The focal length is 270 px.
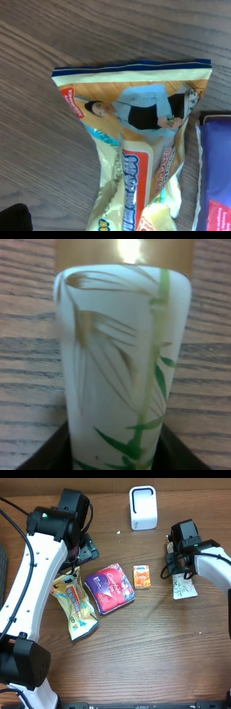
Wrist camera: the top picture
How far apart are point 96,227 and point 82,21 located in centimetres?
20.2

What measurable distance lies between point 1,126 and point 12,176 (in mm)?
57

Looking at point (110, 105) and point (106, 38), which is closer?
point (110, 105)

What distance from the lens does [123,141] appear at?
21.2cm

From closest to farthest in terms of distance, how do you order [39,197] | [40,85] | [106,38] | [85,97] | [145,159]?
[145,159] < [85,97] < [106,38] < [40,85] < [39,197]

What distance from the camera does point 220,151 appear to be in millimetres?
216

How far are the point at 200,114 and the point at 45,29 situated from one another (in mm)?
178

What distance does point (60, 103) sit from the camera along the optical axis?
302 millimetres

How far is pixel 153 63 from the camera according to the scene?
0.244 metres

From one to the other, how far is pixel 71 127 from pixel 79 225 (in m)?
0.115

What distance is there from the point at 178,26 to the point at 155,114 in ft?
0.342

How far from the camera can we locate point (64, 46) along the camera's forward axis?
0.292m

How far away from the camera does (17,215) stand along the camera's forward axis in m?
0.089

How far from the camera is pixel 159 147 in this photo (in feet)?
0.673

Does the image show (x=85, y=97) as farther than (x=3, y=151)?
No

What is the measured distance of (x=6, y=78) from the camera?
31.1 centimetres

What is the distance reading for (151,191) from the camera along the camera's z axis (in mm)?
217

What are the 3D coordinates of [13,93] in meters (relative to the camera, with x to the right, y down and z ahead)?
(-0.105, -0.022, 0.312)

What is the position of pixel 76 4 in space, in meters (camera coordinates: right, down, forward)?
(-0.036, -0.109, 0.283)

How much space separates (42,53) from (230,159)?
21.3 cm

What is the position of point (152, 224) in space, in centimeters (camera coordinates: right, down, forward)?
(3.6, 10.5, 25.6)

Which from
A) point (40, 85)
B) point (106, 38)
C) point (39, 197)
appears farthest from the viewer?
point (39, 197)

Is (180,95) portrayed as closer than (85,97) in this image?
Yes
